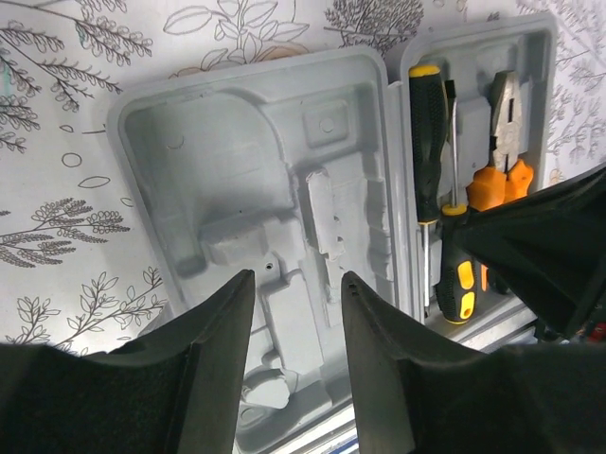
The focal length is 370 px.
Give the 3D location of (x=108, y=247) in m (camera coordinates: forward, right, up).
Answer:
(0.156, -0.084, -0.007)

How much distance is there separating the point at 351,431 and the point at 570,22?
329 millimetres

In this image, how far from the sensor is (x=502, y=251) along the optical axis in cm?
18.8

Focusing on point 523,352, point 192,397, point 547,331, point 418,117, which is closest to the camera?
point 523,352

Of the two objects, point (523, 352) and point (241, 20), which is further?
point (241, 20)

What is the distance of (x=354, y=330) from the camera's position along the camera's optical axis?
0.383 feet

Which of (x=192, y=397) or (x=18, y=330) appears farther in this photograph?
(x=18, y=330)

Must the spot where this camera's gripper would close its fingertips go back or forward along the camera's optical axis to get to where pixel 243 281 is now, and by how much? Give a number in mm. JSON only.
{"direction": "back", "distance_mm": 19}

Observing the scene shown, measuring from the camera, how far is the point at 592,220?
0.137 metres

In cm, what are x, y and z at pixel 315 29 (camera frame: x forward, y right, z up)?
(16.9, 0.5, 9.3)

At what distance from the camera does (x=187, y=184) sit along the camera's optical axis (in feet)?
0.537

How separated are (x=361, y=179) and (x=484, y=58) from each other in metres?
0.102

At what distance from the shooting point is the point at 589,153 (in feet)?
1.021

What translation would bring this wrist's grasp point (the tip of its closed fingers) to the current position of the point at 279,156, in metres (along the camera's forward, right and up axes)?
(0.030, -0.008, 0.055)

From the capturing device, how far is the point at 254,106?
16.4 centimetres

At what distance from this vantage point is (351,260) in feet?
0.694

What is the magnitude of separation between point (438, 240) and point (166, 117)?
167 mm

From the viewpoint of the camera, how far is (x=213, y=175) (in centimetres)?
16.8

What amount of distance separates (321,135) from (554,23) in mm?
158

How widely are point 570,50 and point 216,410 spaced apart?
320mm

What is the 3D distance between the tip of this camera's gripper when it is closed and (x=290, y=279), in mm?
35

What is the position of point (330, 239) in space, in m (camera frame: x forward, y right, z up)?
(0.193, 0.014, -0.004)

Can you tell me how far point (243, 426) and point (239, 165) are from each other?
14.6cm

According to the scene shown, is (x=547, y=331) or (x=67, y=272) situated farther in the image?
(x=547, y=331)

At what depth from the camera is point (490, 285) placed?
0.923 feet

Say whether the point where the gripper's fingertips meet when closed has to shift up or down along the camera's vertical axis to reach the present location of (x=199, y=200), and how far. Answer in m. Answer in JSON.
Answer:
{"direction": "up", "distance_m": 0.033}

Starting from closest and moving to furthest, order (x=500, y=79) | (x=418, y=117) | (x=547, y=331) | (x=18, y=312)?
1. (x=18, y=312)
2. (x=418, y=117)
3. (x=500, y=79)
4. (x=547, y=331)
